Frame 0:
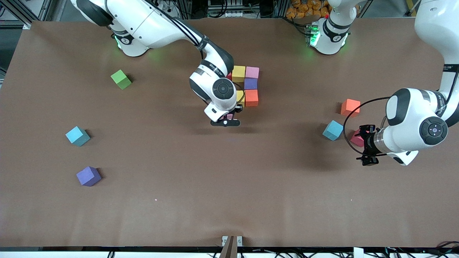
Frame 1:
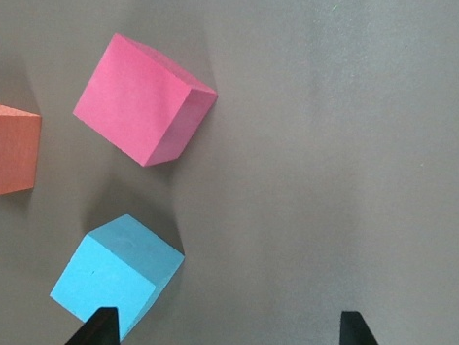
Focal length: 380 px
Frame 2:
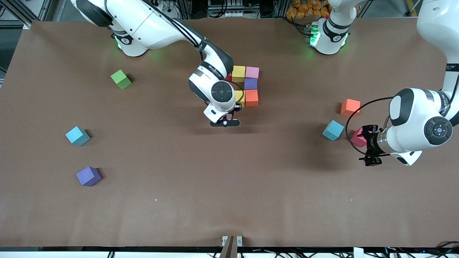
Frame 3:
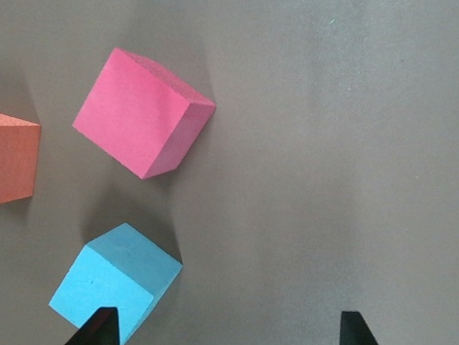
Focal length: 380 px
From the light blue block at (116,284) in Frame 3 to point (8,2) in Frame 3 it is 0.242 m.
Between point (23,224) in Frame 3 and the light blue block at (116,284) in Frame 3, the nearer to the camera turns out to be the light blue block at (116,284) in Frame 3.
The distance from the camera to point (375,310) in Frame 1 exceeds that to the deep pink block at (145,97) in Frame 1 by 0.043 m.
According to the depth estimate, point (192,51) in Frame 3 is 0.291 m from the camera.
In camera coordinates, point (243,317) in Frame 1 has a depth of 0.307 m.
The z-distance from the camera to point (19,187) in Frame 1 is 0.320 m.
